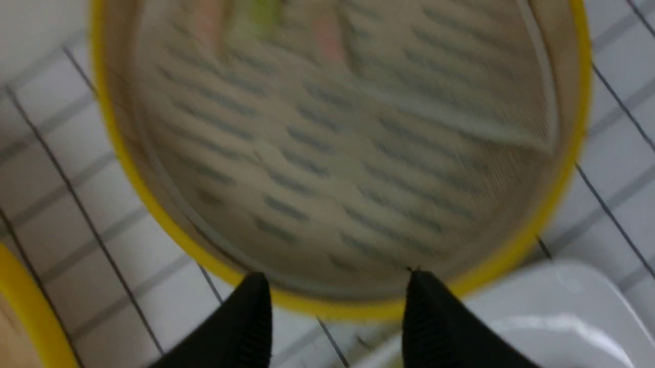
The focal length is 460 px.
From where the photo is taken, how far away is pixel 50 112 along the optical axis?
12.13 inches

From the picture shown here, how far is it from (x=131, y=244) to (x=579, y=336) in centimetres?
27.5

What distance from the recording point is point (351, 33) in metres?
0.272

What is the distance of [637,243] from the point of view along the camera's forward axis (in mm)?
284

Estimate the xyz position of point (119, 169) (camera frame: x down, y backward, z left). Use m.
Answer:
(-0.013, -0.305, 0.138)

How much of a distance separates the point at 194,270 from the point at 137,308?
0.043 metres

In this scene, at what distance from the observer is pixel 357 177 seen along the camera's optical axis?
10.38 inches

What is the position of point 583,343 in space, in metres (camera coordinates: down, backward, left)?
(0.087, -0.262, -0.143)

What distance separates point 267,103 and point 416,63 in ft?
0.295

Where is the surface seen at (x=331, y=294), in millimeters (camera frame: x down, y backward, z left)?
(55, -242, -1)

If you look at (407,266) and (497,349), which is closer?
(497,349)

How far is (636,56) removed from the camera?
0.988 ft

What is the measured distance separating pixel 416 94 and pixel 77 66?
22.6 cm

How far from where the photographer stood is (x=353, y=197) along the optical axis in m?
0.262

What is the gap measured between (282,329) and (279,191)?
8.9cm

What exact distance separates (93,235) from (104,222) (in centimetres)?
1.1

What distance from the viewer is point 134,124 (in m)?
0.239

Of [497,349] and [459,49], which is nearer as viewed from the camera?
[497,349]

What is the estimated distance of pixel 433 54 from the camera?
0.889 feet

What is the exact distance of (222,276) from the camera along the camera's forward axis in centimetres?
22.5
